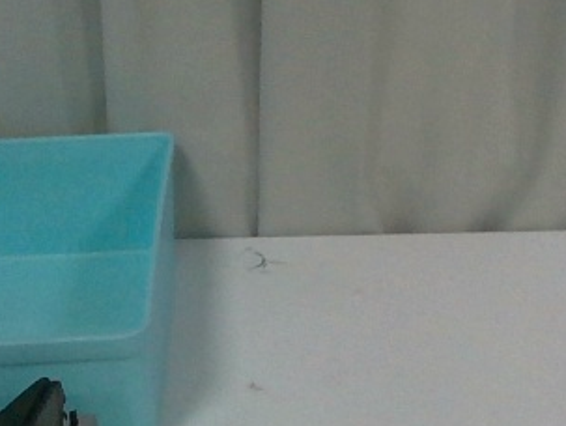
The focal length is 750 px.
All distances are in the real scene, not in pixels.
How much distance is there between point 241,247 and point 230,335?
0.365 ft

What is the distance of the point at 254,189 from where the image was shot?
0.60 m

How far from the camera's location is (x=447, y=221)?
63.2cm

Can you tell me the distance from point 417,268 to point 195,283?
6.84 inches

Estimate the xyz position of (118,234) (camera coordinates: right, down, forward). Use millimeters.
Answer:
(-132, 17, 595)

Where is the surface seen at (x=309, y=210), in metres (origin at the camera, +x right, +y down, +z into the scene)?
(0.021, -0.002, 0.613)

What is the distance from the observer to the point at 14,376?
36.4 centimetres

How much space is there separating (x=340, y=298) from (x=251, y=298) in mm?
67

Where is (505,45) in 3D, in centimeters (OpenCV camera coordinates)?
(16.1, -12.1, 54.0)

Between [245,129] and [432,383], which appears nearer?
[432,383]

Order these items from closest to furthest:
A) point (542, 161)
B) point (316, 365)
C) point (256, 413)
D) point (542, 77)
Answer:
point (256, 413)
point (316, 365)
point (542, 77)
point (542, 161)

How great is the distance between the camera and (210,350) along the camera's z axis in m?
0.50

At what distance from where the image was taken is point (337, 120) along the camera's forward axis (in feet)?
1.83

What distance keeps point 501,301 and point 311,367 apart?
0.16 m

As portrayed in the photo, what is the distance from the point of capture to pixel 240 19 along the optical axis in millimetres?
524

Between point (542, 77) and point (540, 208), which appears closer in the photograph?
point (542, 77)

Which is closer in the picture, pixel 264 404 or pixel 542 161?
pixel 264 404

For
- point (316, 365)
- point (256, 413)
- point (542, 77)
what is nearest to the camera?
point (256, 413)

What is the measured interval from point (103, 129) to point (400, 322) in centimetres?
26.8

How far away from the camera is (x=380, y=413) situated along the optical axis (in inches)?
17.97

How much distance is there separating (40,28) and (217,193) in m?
0.18

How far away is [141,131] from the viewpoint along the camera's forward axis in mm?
566

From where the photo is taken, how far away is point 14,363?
0.36 metres
